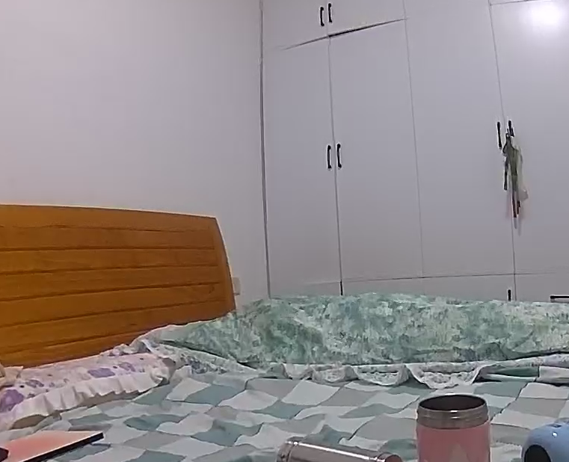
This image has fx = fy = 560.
Which sits closer to the camera, the spot at pixel x=77, y=365 or the spot at pixel x=118, y=341, in this frame? Return JSON. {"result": "spot at pixel x=77, y=365"}
distance the spot at pixel x=423, y=80 and the spot at pixel x=398, y=269
I need it in m. Return JSON. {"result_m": 0.93}
Estimate depth: the spot at pixel x=423, y=80. I need it in m. Return JSON. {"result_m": 2.56}
